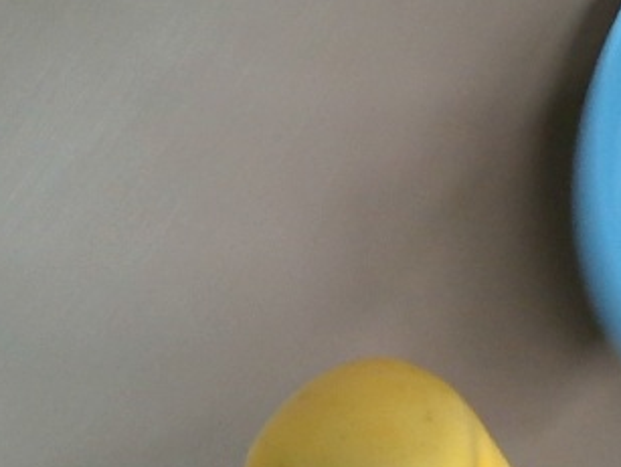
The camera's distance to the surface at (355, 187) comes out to 23.4 cm.
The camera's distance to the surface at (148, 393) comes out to 26.8 cm.
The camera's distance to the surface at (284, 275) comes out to 24.7 cm.
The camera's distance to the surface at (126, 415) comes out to 27.2 cm.
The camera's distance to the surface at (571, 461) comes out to 25.8 cm.
